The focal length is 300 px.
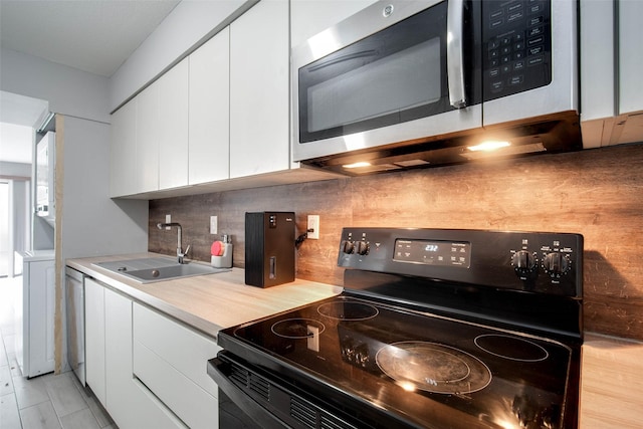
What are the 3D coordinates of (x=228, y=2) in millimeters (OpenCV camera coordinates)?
(-417, -952, 1341)

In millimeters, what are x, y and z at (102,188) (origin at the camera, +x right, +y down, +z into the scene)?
(-1912, -229, 2611)

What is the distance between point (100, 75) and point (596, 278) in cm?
348

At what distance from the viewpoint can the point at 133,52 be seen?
2223 millimetres

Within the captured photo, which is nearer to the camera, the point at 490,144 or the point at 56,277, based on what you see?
the point at 490,144

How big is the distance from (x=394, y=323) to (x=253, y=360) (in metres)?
0.42

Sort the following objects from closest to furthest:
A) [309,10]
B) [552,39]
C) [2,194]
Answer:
1. [552,39]
2. [309,10]
3. [2,194]

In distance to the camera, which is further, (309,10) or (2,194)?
(2,194)

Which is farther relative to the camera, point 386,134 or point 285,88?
point 285,88

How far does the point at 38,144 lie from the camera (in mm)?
2820

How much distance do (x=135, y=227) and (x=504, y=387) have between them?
310 centimetres

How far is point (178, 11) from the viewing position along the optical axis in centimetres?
171

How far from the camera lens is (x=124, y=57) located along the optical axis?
2305 millimetres

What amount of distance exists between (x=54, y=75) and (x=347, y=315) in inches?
118

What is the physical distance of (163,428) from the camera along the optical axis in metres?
1.17

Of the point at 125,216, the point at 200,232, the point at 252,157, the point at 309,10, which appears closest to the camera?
the point at 309,10

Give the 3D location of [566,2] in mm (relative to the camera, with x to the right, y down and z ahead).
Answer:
(443, -384, 541)

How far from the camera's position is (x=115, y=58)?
2.32 metres

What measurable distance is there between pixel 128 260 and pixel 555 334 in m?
2.61

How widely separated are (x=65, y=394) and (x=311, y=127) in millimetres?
2555

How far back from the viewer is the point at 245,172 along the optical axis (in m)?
1.27

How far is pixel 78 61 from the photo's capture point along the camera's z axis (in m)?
2.37

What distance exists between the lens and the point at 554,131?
0.66 metres
